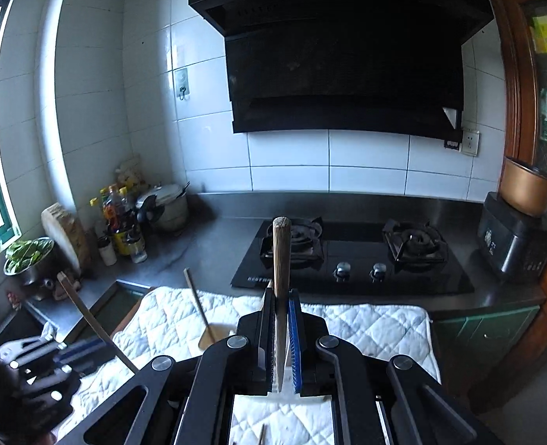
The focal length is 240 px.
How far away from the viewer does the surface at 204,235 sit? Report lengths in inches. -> 37.7 inches.
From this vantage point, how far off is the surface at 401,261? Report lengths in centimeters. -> 68.8 centimeters.
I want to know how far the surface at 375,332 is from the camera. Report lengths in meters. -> 0.446 meters.
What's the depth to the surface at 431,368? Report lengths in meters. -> 0.328 meters.
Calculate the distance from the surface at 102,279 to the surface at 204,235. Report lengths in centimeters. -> 45.9 centimeters.
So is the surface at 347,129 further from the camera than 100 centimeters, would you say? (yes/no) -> No.
